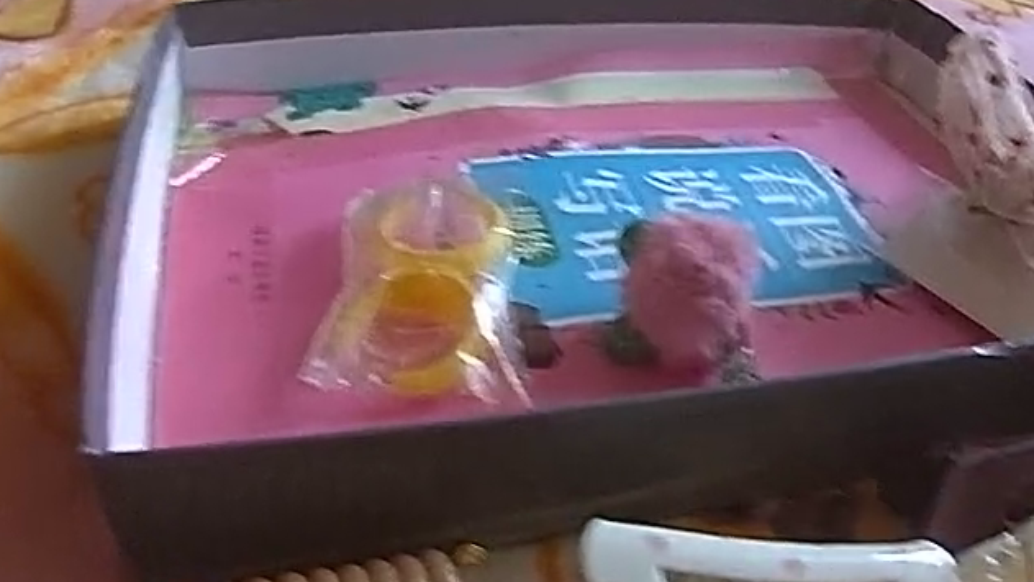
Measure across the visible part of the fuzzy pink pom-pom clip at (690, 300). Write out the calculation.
Actual size ≈ 3.0 cm
Edges: (623, 300), (751, 300)
Size in the image = 751 - 623 = 128 px
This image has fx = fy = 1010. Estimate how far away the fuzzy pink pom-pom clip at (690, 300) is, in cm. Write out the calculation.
Distance from the camera = focal length * actual size / size in the image = 1010 * 3.0 / 128 = 23.7 cm
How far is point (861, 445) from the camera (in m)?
0.22
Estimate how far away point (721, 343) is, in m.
0.24
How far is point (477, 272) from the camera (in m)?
0.24
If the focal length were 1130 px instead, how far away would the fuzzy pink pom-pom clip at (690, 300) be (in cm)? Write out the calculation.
Distance from the camera = focal length * actual size / size in the image = 1130 * 3.0 / 128 = 26.5 cm
